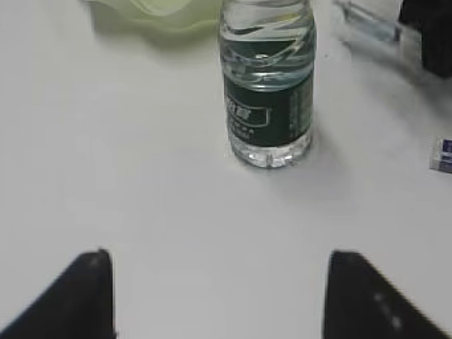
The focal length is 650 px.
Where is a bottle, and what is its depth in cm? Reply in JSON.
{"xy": [265, 33], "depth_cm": 35.0}
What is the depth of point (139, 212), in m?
0.426
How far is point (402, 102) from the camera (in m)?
0.471
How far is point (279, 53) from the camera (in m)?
0.357
